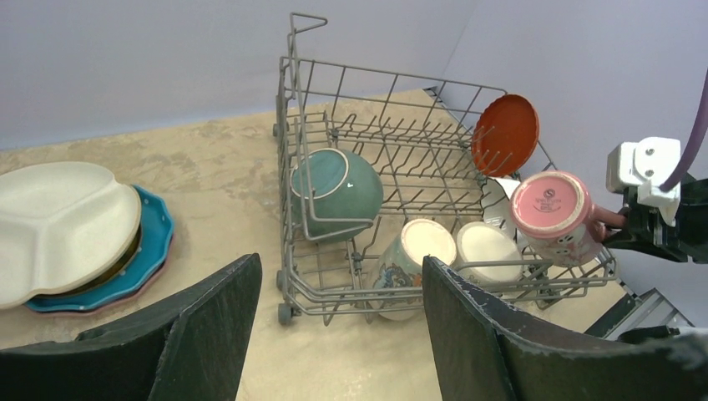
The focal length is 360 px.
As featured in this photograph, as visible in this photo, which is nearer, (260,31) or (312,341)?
(312,341)

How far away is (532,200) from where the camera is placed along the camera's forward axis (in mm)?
424

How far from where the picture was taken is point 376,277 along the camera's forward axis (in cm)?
49.9

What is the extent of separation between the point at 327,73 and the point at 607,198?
669 mm

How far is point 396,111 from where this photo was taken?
925mm

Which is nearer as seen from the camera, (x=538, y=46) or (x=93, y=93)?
(x=93, y=93)

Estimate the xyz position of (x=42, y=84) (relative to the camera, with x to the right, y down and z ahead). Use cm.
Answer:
(-49.3, -18.2, 55.5)

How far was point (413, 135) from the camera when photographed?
2.849 feet

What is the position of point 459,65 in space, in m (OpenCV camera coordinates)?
(0.281, -0.380, 1.000)

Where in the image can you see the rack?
[392, 79]

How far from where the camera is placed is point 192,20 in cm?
59.6

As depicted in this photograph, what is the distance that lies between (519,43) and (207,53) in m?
0.69

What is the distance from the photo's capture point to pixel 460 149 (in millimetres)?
871

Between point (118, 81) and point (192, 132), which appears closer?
point (118, 81)

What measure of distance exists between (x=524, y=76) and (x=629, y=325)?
569mm

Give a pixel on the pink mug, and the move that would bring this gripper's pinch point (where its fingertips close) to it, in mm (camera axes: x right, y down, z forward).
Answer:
[551, 213], offset (225, -12, 257)

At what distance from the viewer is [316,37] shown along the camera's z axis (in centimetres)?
74.1

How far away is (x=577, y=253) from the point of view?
42.0 centimetres

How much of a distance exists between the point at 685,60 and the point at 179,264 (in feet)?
2.90
